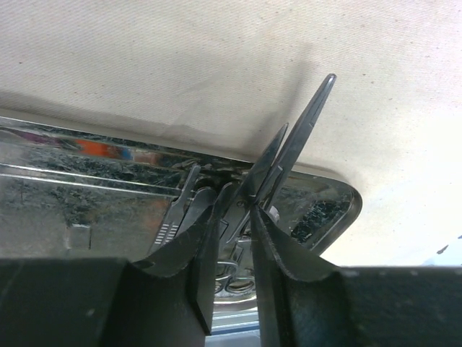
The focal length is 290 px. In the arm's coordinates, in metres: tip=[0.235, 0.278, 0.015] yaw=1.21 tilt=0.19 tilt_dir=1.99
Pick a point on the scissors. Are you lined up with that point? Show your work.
Scissors: at (260, 187)
Spot straight below the gripper: (232, 203)
Error right in the picture ≈ 0.014 m
Error up in the picture ≈ 0.011 m
Picture right, in the arm's axes = (cos(yaw), sin(yaw)) = (cos(1.21), sin(1.21)) = (0.353, 0.936)
Picture up, in the arm's axes = (-sin(yaw), cos(yaw)) = (-0.936, 0.353)
Move = error right · picture right + error up · picture up = 0.014 · (0.353, 0.936) + 0.011 · (-0.936, 0.353) = (-0.005, 0.017) m
Goal = tip + move = (0.235, 0.278) + (-0.005, 0.017) = (0.230, 0.295) m
Distance to move = √((-0.005)² + 0.017²) = 0.018 m
Lined up (within 0.02 m)? 0.018 < 0.02, so yes
